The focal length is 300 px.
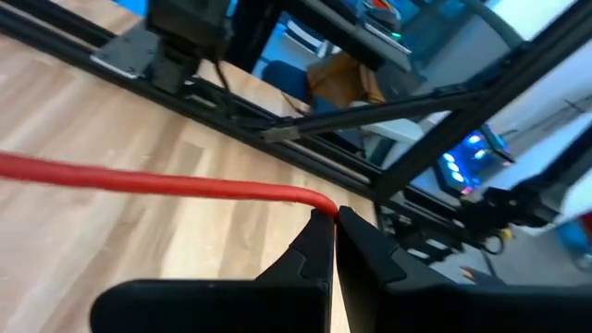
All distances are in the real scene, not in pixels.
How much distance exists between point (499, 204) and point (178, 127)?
0.55 meters

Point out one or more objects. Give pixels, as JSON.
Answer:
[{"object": "red cord", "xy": [310, 196]}]

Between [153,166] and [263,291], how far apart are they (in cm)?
33.4

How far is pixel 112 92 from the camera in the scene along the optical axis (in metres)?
0.36

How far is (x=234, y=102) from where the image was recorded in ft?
1.45

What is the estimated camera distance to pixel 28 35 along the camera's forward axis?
1.102 feet

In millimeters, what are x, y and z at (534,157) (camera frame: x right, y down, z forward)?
(1954, -98, 2460)

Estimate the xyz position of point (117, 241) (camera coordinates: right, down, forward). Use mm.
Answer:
(-161, 64, 265)

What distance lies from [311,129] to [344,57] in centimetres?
86.3

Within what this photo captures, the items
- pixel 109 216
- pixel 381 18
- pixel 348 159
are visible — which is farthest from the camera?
pixel 381 18

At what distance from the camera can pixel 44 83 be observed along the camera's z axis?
32.2 centimetres

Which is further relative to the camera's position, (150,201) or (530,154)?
(530,154)

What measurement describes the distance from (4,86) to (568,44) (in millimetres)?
585

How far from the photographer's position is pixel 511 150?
258.1 centimetres

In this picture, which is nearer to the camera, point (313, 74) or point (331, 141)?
point (331, 141)

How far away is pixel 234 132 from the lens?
16.37 inches

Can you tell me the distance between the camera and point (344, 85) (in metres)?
1.16

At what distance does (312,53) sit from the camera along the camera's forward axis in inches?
112.14
